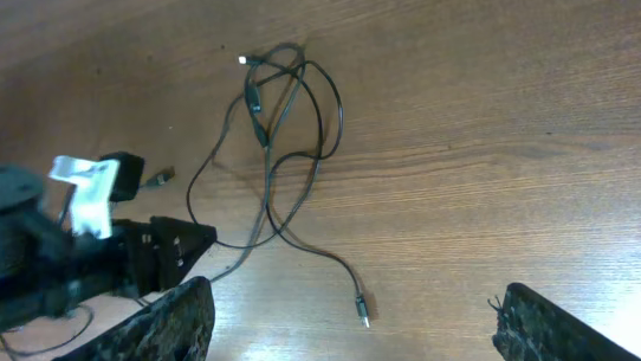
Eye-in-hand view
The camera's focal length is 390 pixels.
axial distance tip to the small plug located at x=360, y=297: 26.7 cm.
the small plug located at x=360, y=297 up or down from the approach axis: Down.
